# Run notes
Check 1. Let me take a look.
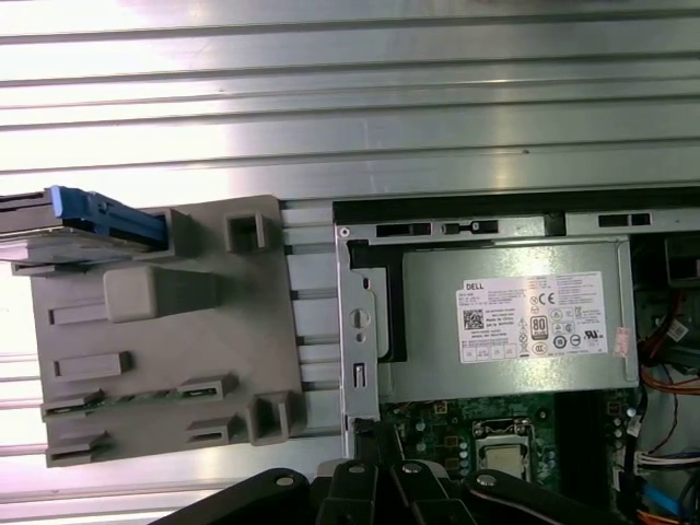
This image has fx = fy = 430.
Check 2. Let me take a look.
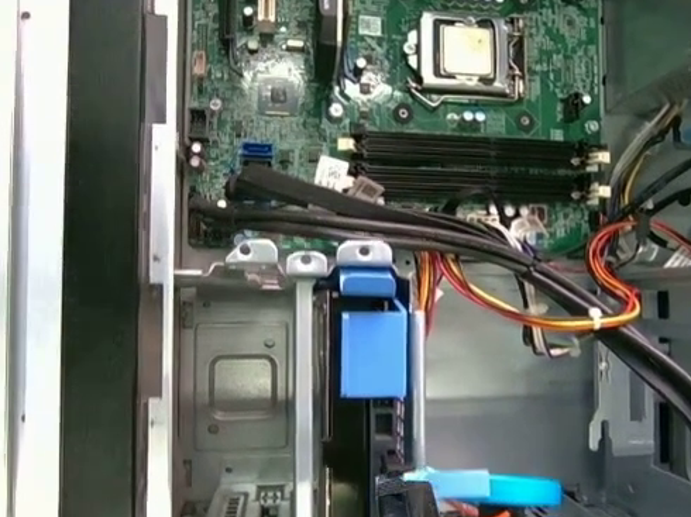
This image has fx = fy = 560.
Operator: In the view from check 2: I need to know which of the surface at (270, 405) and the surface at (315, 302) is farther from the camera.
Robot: The farther one is the surface at (270, 405).
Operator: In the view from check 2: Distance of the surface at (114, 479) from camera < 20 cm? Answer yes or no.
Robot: Yes
